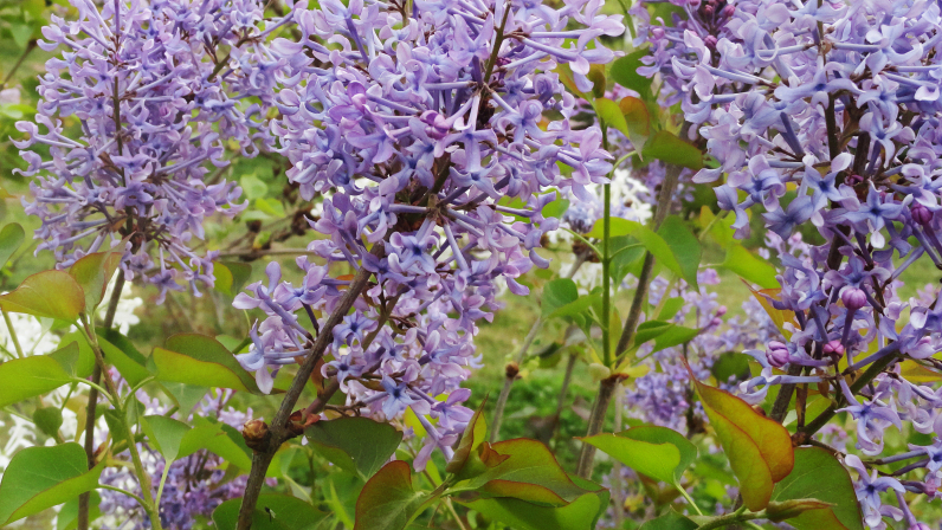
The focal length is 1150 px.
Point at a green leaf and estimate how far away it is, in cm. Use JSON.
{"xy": [547, 517], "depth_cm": 33.9}
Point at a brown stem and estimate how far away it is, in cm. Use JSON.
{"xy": [286, 409], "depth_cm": 35.1}
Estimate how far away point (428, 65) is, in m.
0.33
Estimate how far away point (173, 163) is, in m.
0.44
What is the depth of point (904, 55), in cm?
32.1
